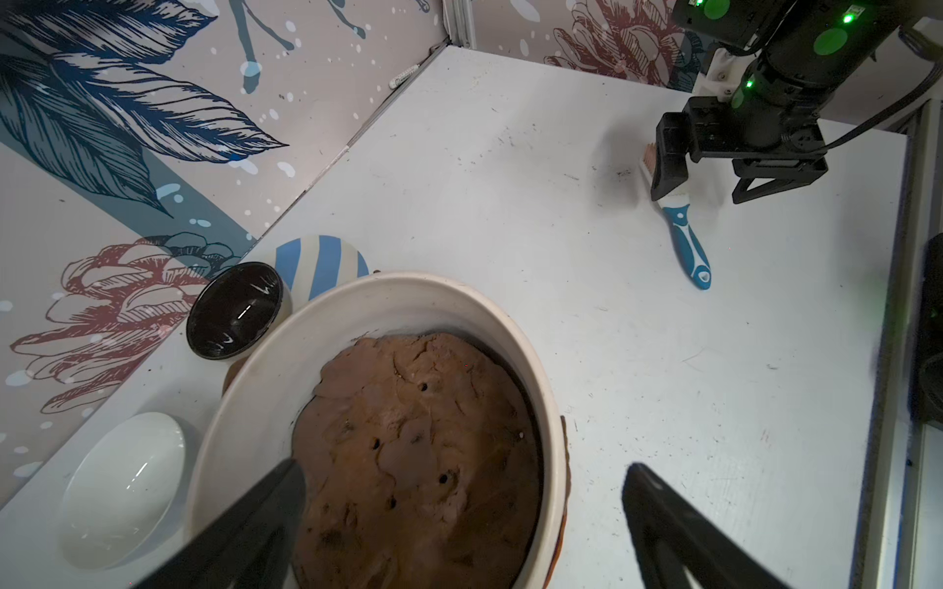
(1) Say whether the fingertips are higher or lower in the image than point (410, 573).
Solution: higher
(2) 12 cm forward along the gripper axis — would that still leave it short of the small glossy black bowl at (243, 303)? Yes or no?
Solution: yes
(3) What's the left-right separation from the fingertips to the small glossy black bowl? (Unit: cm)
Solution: 27.1 cm left
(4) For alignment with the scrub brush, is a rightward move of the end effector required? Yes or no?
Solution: yes
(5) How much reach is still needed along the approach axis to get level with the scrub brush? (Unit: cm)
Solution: about 26.3 cm
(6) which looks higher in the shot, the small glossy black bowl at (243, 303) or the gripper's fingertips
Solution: the small glossy black bowl at (243, 303)
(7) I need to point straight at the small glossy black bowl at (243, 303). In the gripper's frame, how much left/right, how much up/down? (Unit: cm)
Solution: 27.1 cm left, 11.1 cm down
